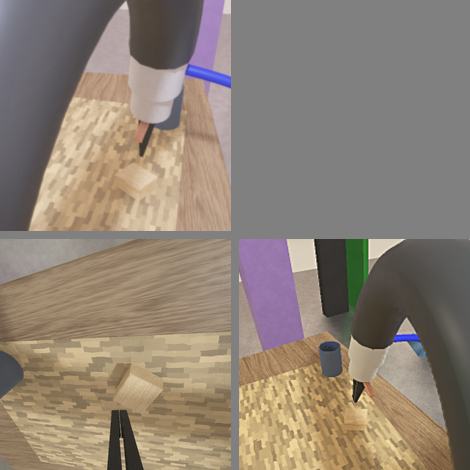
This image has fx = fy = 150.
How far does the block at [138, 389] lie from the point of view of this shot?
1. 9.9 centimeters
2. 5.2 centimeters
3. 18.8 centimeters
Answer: 3. 18.8 centimeters
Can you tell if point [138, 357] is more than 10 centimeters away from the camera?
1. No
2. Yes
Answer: 2. Yes
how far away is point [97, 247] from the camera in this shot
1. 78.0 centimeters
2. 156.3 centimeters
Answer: 1. 78.0 centimeters
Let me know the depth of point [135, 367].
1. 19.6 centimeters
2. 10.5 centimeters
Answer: 1. 19.6 centimeters
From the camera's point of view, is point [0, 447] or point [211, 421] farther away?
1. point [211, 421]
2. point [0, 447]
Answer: 2. point [0, 447]
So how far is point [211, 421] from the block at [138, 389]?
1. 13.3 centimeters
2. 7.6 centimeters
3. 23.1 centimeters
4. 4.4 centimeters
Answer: 1. 13.3 centimeters
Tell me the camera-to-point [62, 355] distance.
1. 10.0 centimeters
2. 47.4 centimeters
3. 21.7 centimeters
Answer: 3. 21.7 centimeters
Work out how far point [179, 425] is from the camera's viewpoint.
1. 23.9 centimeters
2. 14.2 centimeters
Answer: 1. 23.9 centimeters
